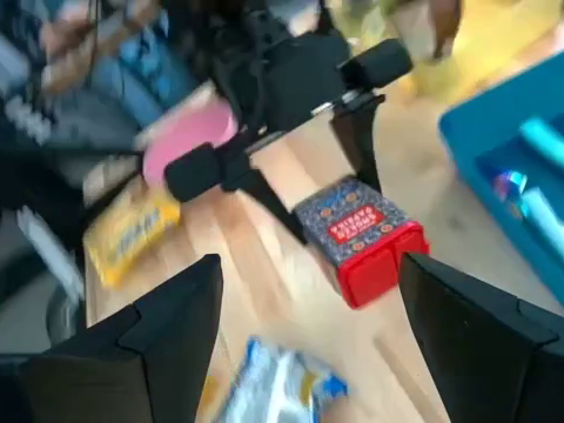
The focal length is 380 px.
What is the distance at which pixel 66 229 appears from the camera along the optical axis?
2.037 feet

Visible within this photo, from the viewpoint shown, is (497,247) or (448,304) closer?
(448,304)

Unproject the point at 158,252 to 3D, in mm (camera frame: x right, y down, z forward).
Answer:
(-174, 57, 542)

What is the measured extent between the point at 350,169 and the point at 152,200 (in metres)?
0.28

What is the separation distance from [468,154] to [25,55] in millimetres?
1773

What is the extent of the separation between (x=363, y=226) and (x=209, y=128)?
372mm

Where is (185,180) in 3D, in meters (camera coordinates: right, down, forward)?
(-0.063, -0.020, 0.251)

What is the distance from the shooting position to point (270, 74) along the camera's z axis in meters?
0.23

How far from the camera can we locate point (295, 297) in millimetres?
397

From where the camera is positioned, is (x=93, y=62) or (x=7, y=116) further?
(x=7, y=116)

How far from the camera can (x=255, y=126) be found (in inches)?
10.06

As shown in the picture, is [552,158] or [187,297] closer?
[187,297]

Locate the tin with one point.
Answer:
(362,240)

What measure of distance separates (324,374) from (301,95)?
0.22m

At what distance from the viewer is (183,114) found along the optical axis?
57.6cm

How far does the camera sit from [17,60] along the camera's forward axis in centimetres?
151.3

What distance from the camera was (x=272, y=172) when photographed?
523mm

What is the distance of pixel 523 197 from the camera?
315mm
